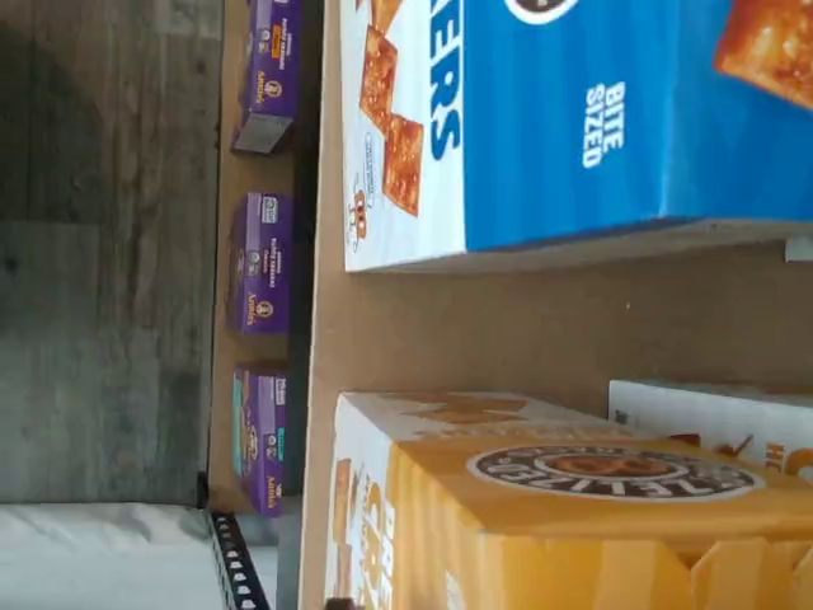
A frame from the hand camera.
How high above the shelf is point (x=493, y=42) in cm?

15.0

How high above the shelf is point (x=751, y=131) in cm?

21.6

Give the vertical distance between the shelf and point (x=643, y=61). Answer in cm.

20.5

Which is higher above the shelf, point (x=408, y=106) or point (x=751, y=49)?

point (x=751, y=49)

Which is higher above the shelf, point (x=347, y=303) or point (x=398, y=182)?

point (x=398, y=182)

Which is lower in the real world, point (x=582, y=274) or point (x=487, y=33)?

point (x=582, y=274)

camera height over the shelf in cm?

30.7

